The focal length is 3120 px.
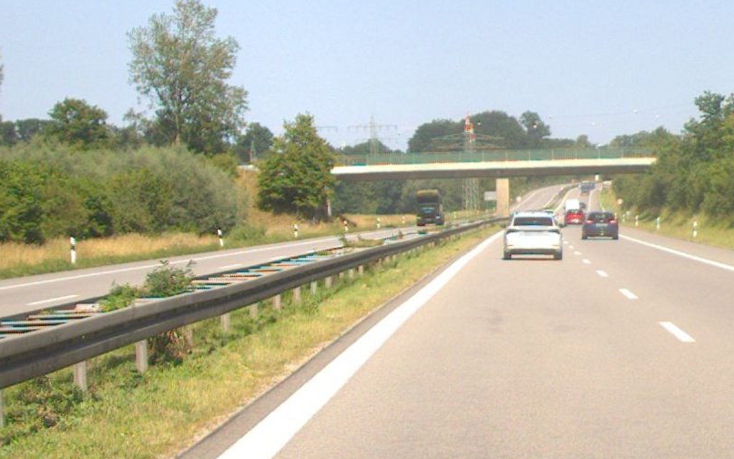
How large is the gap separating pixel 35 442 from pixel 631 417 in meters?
5.41

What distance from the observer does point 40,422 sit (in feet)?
67.1

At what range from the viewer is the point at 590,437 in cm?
2008

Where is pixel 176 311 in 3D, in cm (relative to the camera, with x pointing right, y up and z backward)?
(-160, -68, -2625)

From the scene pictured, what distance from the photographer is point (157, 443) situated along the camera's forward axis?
19271mm

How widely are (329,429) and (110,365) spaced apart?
4.16 metres

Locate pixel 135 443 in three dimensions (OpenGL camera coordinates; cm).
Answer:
(-142, -131, -1930)

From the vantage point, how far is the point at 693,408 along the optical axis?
76.5 ft

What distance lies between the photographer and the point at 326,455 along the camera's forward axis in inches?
736

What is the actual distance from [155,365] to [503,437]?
7.21 m

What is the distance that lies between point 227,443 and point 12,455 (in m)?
2.35

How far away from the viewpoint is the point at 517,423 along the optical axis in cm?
2171

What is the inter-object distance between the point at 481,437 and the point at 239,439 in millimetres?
1554

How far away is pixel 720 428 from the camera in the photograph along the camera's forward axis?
2102 centimetres

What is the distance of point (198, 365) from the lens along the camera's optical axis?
26.6 meters

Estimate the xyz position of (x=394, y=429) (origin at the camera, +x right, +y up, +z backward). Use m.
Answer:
(0.19, -1.33, -20.94)

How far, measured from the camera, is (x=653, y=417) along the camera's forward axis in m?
22.1
